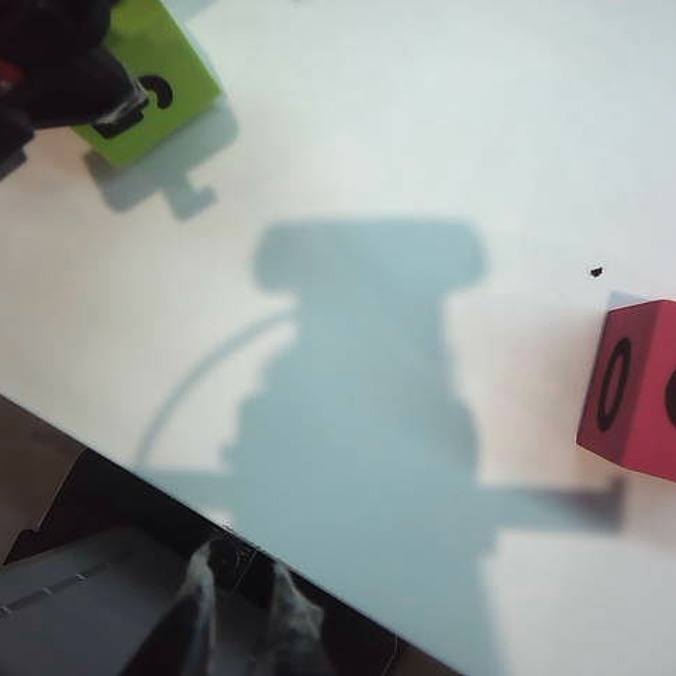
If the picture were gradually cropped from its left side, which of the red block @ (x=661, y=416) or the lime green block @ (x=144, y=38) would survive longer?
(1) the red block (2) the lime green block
1
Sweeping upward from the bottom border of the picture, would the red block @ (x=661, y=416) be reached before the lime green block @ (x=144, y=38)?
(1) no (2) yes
2
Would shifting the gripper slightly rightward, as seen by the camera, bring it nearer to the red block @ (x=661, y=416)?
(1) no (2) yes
2
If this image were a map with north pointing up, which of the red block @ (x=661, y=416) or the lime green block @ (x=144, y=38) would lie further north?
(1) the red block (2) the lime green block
2
